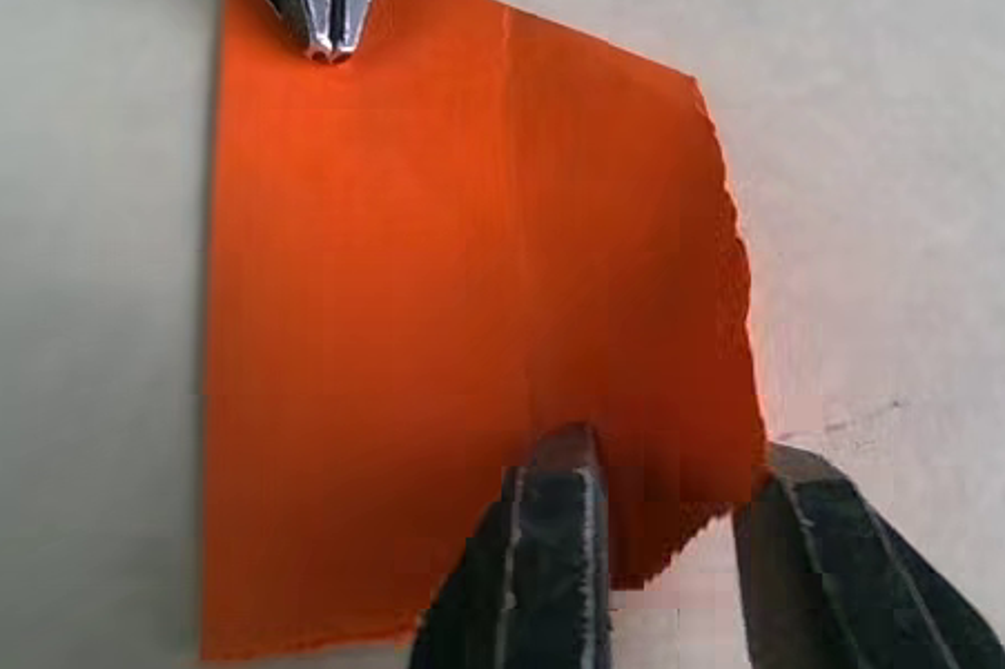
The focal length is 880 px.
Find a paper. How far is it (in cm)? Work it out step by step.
Location: (477, 248)
Edges: (208, 306), (745, 313)
Span in the image = √((745 − 208)² + (313 − 306)²) = 537 px
True span ≈ 7.0 cm
Depth = focal length × true span / span in the image = 880 × 7.0 / 537 = 11.5 cm
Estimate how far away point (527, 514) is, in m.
0.08
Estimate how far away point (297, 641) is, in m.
0.09
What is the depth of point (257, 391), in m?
0.10
